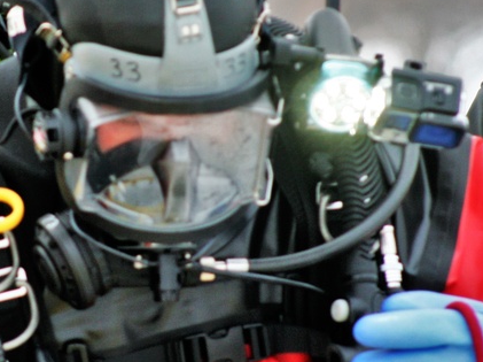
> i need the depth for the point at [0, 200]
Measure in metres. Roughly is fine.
About 1.7 m from the camera.
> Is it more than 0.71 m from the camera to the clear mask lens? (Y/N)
Y
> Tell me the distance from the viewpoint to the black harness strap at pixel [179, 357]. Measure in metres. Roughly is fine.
Depth: 1.7 m.
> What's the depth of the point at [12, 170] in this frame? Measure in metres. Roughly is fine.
I'd estimate 1.7 m.
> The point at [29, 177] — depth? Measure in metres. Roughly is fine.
Its depth is about 1.7 m.
